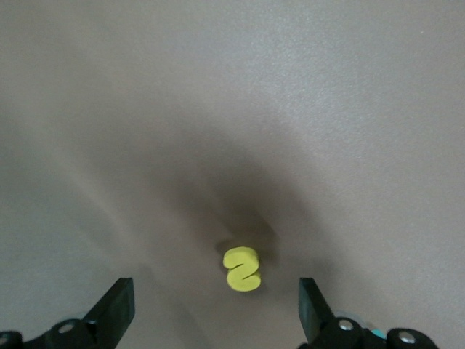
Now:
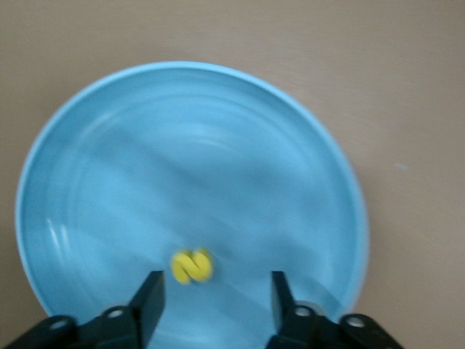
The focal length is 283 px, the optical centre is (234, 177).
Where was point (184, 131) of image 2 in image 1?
out of view
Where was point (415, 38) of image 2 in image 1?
out of view
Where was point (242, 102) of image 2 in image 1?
out of view
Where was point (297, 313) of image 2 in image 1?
on the gripper
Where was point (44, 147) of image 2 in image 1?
out of view
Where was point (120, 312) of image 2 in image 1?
on the gripper
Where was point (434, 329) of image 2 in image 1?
out of view
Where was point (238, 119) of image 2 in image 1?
out of view
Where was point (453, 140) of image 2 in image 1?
out of view
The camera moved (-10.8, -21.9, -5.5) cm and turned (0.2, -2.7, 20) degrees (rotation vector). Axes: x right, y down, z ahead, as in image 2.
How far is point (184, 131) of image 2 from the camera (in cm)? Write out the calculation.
Match in image 1: out of view, so can't triangulate
Estimated depth ≈ 16.2 cm
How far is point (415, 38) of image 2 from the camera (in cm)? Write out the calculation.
Match in image 1: out of view, so can't triangulate
Estimated depth ≈ 15.2 cm
